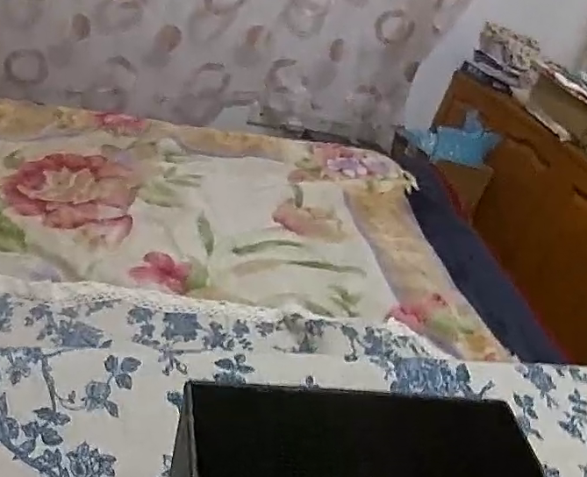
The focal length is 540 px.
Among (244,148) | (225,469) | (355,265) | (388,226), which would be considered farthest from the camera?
(244,148)

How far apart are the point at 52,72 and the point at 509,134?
1595mm

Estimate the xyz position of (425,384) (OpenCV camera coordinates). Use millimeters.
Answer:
(72, 78, 280)

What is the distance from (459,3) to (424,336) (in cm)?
162.9

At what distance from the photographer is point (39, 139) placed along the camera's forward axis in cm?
104.5

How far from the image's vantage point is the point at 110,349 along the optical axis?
0.784ft

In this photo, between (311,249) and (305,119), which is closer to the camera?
(311,249)

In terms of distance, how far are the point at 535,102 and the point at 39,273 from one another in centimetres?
165.4

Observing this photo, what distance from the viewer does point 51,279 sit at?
26.82 inches

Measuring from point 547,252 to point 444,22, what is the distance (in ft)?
3.276

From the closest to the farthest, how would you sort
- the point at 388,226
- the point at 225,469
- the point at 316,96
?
the point at 225,469, the point at 388,226, the point at 316,96

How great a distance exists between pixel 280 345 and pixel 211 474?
19.55 inches

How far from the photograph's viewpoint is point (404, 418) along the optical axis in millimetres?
186

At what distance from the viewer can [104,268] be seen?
73.5cm

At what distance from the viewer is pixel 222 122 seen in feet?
6.638

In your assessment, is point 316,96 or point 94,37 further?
point 316,96

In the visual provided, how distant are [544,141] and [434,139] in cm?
36.7

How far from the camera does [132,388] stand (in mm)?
224

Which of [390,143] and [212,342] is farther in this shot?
[390,143]

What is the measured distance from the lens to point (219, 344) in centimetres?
64.7

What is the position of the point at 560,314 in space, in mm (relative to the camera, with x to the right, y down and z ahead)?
(802, 195, 1483)

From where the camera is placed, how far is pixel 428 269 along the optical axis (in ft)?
3.325

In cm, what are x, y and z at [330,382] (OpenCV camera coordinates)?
(1.8, 7.1, 26.1)
